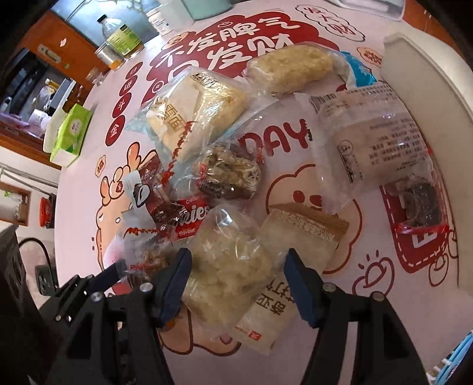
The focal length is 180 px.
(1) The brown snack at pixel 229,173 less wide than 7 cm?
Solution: Yes.
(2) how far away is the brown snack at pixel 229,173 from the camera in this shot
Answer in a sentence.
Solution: From where the picture was taken, the brown snack at pixel 229,173 is about 12.6 cm away.
